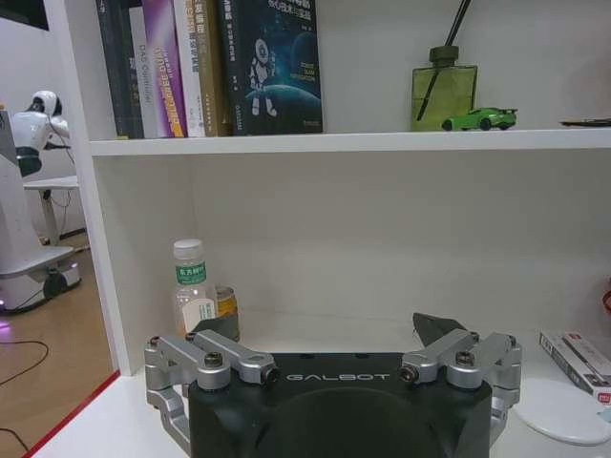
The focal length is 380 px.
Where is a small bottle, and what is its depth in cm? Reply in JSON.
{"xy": [444, 99], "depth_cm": 55.3}
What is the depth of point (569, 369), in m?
0.524
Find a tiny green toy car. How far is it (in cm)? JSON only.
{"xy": [482, 118], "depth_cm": 40.0}
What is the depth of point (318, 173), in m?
0.659
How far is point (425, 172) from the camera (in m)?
0.619
